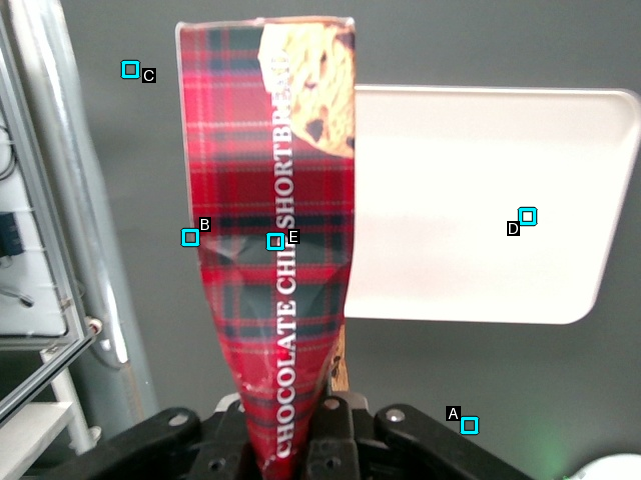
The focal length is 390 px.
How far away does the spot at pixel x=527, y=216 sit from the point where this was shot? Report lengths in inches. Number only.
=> 17.4
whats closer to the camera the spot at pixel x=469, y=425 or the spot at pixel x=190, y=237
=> spot at pixel x=190, y=237
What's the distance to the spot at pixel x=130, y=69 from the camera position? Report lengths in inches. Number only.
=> 16.3
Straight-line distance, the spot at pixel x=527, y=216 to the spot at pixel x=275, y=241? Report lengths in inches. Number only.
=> 17.1
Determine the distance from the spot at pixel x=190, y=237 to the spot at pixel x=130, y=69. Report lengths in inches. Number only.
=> 7.7
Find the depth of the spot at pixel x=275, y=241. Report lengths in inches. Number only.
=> 3.2
